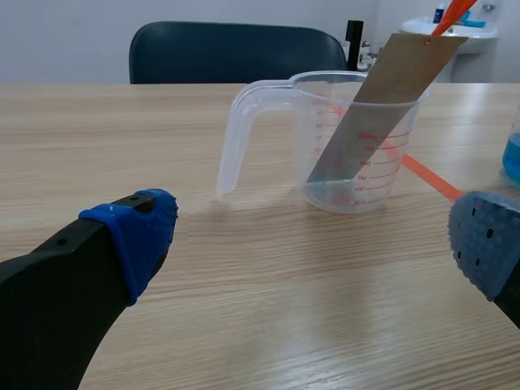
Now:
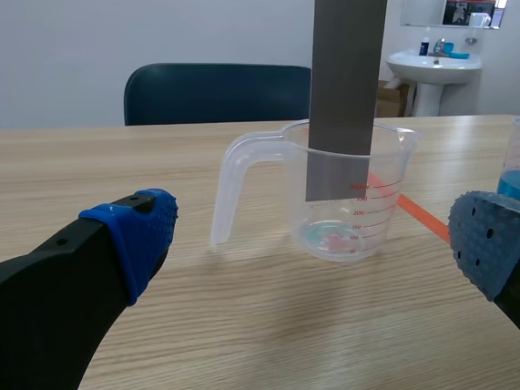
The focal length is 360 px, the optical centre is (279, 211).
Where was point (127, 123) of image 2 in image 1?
[132, 81]
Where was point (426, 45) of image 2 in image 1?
[441, 11]
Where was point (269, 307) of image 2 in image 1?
[273, 252]
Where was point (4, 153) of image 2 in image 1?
[10, 106]
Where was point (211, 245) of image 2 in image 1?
[217, 195]
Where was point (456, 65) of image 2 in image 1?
[471, 33]
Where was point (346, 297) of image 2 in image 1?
[349, 246]
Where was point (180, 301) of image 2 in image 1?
[187, 244]
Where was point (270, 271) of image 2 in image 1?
[275, 220]
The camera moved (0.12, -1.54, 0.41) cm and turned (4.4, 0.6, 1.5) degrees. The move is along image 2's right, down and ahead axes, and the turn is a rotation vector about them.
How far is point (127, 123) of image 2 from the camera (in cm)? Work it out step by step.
Match in image 1: (132, 81)
Lens distortion: small
Without the rotation = (132, 81) rotated by (-4.4, -0.6, -1.5) degrees = (128, 115)
Shift in y = 115 - 123 = -8 px, too small to triangulate
Depth: about 67.1 cm
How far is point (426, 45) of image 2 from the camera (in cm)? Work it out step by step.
Match in image 1: (441, 11)
Lens distortion: small
Without the rotation = (441, 11) rotated by (-4.4, -0.6, -1.5) degrees = (426, 43)
Shift in y = 43 - 45 = -2 px, too small to triangulate
Depth: about 251.5 cm
